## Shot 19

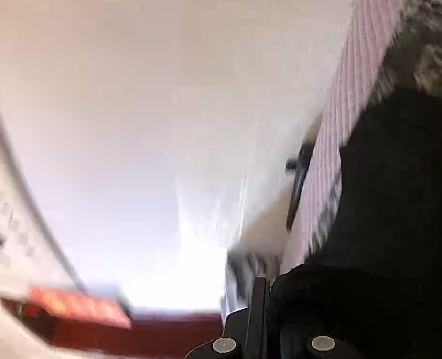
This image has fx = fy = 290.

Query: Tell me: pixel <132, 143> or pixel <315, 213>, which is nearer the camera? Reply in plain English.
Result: Pixel <315, 213> is closest.
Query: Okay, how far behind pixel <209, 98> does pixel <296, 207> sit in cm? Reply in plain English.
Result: The gap is 13.9 centimetres.
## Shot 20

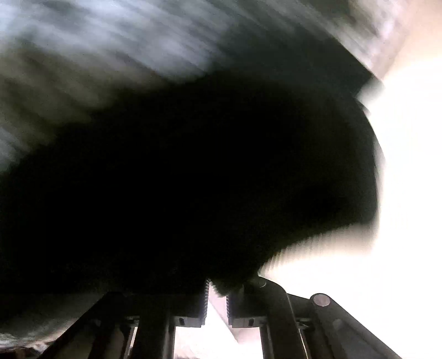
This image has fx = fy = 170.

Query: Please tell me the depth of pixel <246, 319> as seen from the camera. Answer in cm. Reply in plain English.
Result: About 6.3 centimetres.
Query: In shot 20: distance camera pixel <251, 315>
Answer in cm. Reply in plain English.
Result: Around 6.3 centimetres.
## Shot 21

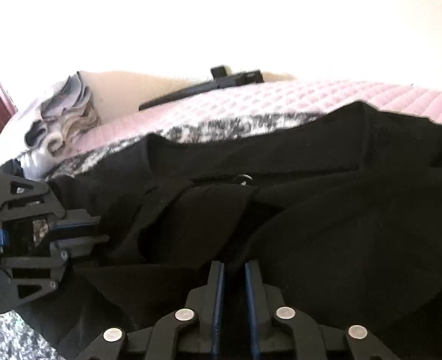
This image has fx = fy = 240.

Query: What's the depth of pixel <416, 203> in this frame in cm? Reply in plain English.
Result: 12.6 centimetres, roughly.
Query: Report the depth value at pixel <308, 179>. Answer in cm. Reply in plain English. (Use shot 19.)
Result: The camera is 69.7 centimetres from pixel <308, 179>.
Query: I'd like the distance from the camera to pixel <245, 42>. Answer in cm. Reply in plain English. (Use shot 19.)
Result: Maybe 58.3 centimetres.
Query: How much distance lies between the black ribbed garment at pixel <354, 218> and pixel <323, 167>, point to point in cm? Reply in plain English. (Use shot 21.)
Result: It's about 6.0 centimetres.
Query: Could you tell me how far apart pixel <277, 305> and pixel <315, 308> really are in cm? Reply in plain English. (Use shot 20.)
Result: 1.9 centimetres or so.
